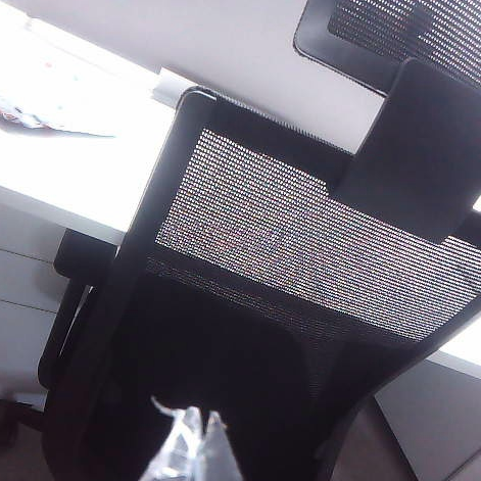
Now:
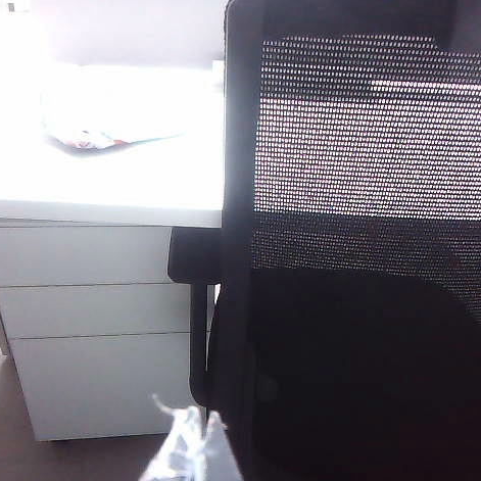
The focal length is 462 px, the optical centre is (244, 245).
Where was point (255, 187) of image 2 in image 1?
[161, 227]
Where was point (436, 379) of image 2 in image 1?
[254, 418]
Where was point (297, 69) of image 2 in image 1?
[222, 159]
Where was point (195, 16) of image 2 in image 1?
[159, 22]
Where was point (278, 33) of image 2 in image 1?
[218, 128]
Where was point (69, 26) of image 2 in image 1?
out of view
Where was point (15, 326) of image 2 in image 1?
out of view
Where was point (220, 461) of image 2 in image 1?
on the gripper
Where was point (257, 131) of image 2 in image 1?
[178, 187]
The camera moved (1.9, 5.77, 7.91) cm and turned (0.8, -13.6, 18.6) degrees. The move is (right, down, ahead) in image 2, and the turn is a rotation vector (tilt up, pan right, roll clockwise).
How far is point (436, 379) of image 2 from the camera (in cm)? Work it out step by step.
Match in image 1: (254, 418)
Lens distortion: small
Without the rotation = (254, 418) rotated by (-0.8, 13.6, -18.6) degrees = (425, 403)
Disparity in y = 403 − 379 = 24 px
Pixels from centre = 403 − 245 = 158 px
Depth = (focal length × move down − pixels from centre × move ahead) / disparity = (462 × 5.77 − 158 × 7.91) / 24 = (2665.74 − 1249.78) / 24 = 1415.96 / 24 = 59.0 cm
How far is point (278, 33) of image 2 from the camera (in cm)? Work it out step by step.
Match in image 1: (218, 128)
Lens distortion: small
Without the rotation = (218, 128) rotated by (-0.8, 13.6, -18.6) degrees = (291, 131)
Disparity in y = 131 − 33 = 98 px
Pixels from centre = 131 − 245 = -114 px
Depth = (focal length × move down − pixels from centre × move ahead) / disparity = (462 × 5.77 − (-114) × 7.91) / 98 = (2665.74 − (-901.74)) / 98 = 3567.48 / 98 = 36.4 cm
